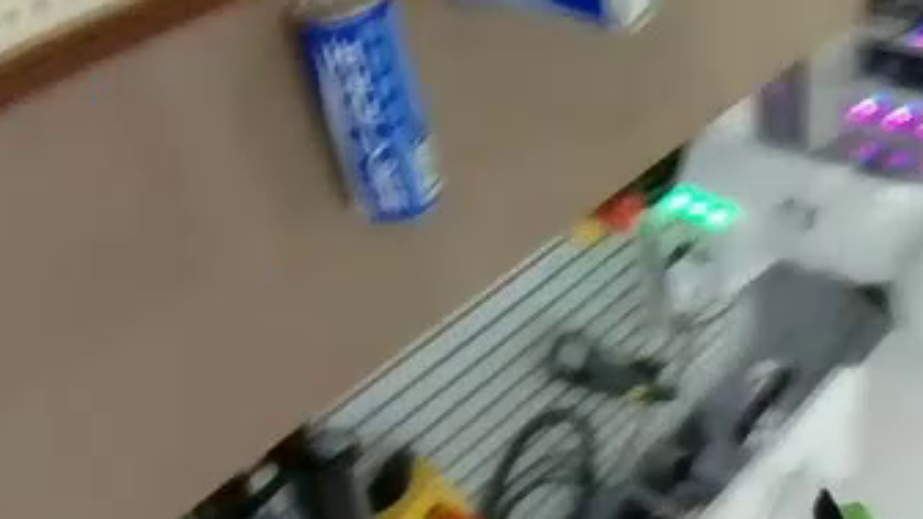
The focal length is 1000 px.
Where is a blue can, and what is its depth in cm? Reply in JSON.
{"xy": [350, 20], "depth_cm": 48.9}
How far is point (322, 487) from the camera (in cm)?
80.9
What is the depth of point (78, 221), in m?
0.463
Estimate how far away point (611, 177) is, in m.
0.775
